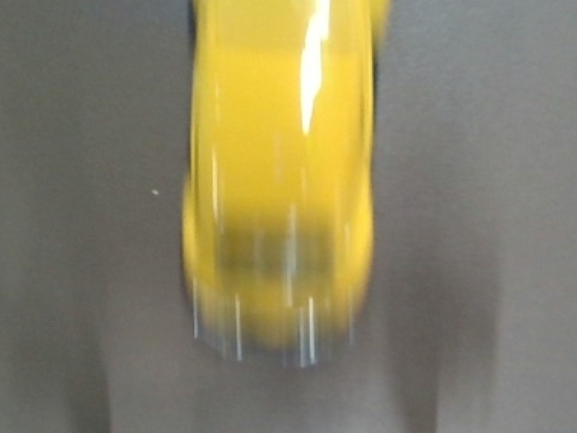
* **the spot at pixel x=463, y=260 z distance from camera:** 154 millimeters
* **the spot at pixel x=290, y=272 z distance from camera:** 130 millimeters
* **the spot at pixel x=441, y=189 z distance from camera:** 154 millimeters
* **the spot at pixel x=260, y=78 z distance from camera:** 123 millimeters
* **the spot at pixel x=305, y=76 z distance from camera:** 123 millimeters
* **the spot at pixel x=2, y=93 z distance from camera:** 156 millimeters
